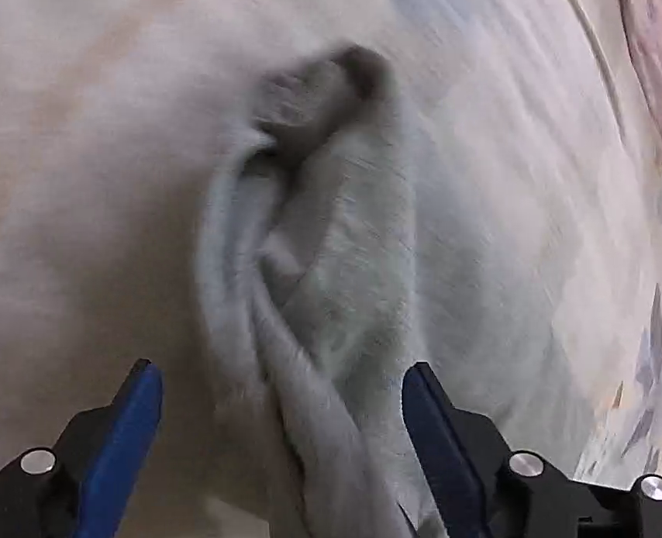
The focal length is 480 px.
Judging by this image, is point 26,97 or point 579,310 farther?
point 579,310

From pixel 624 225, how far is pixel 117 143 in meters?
0.565

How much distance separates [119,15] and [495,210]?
266 mm

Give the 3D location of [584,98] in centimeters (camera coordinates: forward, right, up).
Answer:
(41.4, 26.4, 17.0)

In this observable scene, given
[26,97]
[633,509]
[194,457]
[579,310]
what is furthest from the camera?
[579,310]

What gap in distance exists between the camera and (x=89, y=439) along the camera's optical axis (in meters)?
0.077

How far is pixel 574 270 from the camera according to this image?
43.1 centimetres

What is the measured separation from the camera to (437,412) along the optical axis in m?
0.098

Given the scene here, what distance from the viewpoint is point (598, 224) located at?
1.508 ft

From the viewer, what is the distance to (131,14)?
16.6 cm

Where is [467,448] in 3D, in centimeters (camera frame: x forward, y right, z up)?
(8.4, 2.6, -3.4)

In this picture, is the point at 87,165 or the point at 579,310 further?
the point at 579,310

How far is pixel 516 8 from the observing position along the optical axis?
1.091 feet

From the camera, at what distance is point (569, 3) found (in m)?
0.389

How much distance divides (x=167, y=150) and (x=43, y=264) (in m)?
0.068

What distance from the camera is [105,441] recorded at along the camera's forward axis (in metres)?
0.077

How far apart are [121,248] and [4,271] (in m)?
0.049
